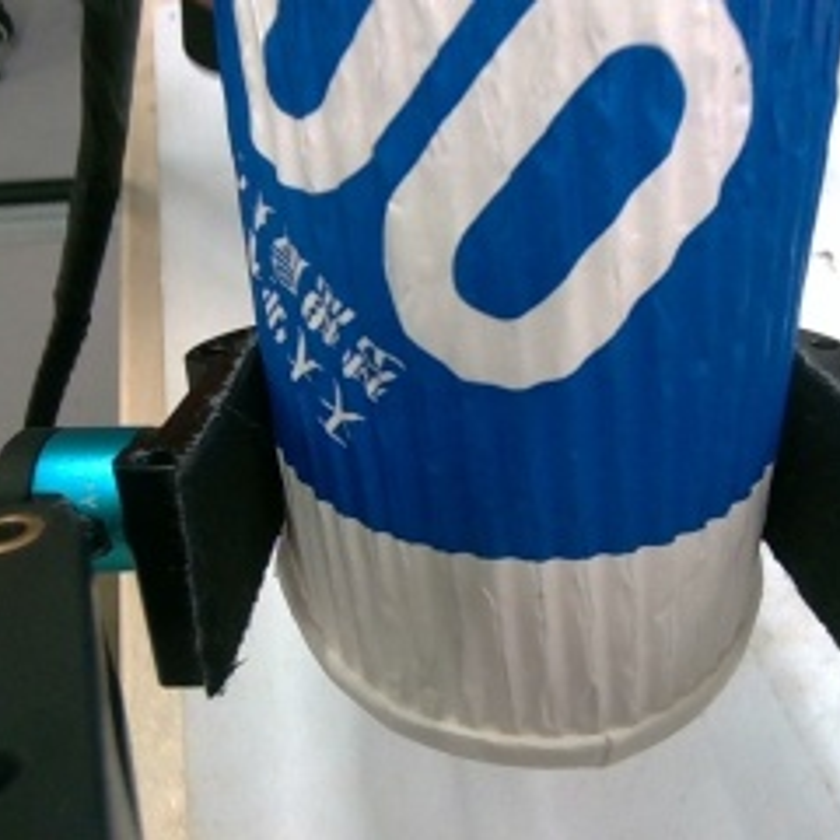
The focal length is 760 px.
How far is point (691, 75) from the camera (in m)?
0.061
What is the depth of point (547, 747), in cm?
8.6
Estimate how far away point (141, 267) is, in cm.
28.8
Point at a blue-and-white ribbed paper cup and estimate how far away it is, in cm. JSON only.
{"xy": [530, 166], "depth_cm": 6.3}
